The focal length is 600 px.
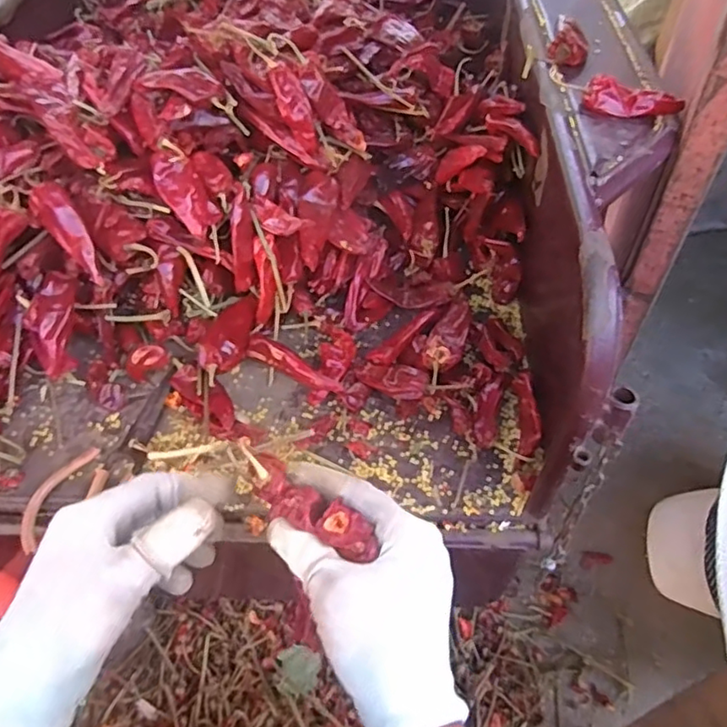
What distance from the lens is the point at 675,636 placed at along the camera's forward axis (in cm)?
77.5

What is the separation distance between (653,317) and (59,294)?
1008mm

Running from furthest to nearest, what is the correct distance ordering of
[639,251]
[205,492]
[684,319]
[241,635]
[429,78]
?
[684,319] > [241,635] > [429,78] > [639,251] > [205,492]

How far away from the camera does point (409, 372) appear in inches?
21.35

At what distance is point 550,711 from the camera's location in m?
0.73

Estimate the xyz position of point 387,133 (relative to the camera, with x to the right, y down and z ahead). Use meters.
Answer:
(0.026, -0.243, 0.622)

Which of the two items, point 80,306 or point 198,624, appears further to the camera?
point 198,624

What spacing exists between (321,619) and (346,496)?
0.06 m

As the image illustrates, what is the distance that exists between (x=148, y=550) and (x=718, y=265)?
50.17 inches

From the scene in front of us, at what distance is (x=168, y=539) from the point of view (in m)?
0.31

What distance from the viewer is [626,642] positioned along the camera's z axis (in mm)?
776

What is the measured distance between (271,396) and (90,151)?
0.844 ft

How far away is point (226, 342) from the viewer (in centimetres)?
53.7

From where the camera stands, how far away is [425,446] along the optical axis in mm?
519

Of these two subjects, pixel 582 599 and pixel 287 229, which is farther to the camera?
pixel 582 599

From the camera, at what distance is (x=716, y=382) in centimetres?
100.6

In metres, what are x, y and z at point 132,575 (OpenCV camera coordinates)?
(-0.114, 0.104, 0.304)

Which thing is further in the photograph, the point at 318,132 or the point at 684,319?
the point at 684,319

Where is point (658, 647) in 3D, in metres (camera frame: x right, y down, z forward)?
(0.374, 0.359, 0.769)

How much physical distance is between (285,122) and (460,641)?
0.62m

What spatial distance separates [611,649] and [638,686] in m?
0.05

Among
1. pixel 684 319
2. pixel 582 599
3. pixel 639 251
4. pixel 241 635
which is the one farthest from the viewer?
pixel 684 319

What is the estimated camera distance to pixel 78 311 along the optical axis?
569mm
